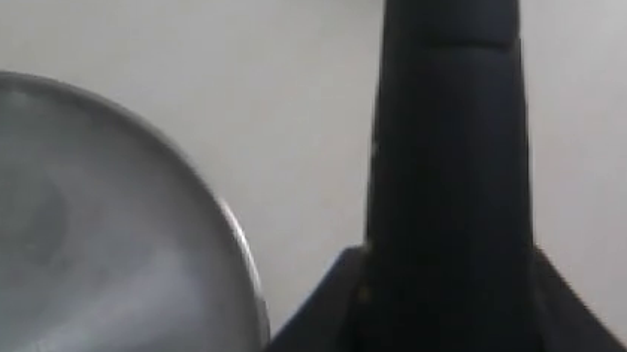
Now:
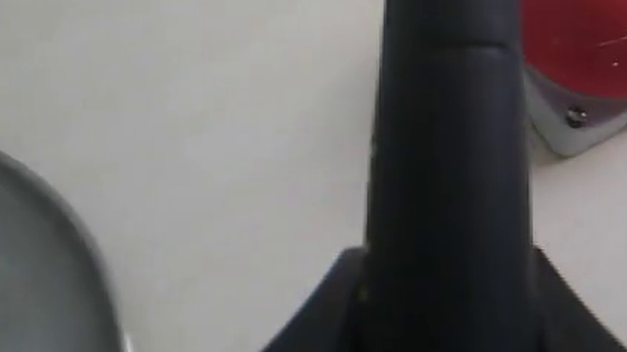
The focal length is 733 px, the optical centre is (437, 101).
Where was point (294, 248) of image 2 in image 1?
[307, 78]
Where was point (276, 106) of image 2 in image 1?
out of view
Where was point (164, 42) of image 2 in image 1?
out of view
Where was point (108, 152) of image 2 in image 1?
[104, 51]
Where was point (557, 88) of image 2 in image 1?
out of view
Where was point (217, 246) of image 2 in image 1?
[239, 97]
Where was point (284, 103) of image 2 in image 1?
out of view
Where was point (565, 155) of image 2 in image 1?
out of view
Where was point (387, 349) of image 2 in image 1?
on the gripper
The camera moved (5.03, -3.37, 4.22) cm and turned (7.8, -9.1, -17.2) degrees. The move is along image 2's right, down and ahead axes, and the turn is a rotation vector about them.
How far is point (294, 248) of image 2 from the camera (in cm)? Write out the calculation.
In image 1: (307, 78)
Lens distortion: small
Corrected for the turn = (307, 78) rotated by (-7.8, 9.1, 17.2) degrees = (421, 157)
Parallax in x = 421 − 294 = 127 px
Pixels from centre = 421 − 437 = -16 px
Depth = (focal length × move right − pixels from centre × move ahead) / parallax = (733 × 5.03 − (-16) × 4.22) / 127 = (3686.99 − (-67.52)) / 127 = 3754.51 / 127 = 29.6 cm
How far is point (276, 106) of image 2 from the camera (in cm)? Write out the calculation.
In image 1: out of view, so can't triangulate
Estimated depth ≈ 33.3 cm
